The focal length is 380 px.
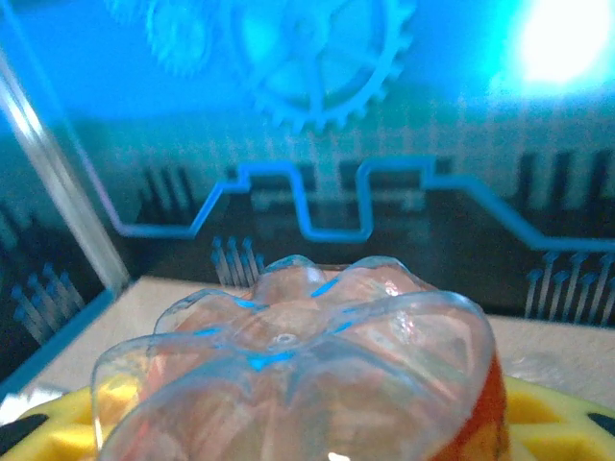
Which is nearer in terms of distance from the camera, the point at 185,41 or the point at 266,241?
the point at 185,41

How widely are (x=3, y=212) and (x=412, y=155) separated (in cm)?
78.1

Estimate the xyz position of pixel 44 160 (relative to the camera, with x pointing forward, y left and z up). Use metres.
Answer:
(0.790, 0.561, 0.156)

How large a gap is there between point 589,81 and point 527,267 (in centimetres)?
28.3

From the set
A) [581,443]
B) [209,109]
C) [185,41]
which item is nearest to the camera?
[581,443]

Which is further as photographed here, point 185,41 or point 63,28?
point 63,28

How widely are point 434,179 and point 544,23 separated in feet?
0.75

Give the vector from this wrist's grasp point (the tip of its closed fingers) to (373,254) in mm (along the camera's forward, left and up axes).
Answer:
(592, -116, -3)

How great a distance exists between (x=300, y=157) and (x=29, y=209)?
0.60m

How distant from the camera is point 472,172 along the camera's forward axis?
0.55 meters

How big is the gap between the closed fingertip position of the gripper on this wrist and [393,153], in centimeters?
52.3

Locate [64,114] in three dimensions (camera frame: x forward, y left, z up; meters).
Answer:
(0.748, 0.490, 0.240)

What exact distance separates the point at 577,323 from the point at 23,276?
1052mm

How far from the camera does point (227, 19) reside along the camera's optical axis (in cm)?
54.9

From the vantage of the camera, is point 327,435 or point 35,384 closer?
point 327,435

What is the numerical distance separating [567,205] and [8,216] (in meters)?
0.99

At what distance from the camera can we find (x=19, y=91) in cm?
73.5

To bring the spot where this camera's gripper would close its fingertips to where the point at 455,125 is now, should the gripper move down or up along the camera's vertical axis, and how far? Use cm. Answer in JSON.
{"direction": "up", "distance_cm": 18.7}

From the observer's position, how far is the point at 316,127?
0.59 metres

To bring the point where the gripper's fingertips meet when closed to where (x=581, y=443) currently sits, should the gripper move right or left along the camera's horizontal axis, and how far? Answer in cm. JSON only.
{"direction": "right", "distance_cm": 3.9}

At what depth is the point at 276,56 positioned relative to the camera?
55.4 cm

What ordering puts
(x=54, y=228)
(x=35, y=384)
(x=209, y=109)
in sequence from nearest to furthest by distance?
(x=209, y=109), (x=35, y=384), (x=54, y=228)

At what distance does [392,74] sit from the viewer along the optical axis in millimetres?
515

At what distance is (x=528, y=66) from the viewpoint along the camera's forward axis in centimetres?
45.9

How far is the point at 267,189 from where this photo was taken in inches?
26.91

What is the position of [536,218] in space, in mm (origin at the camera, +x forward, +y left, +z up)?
(554, -338, 24)

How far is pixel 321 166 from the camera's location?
0.62 metres
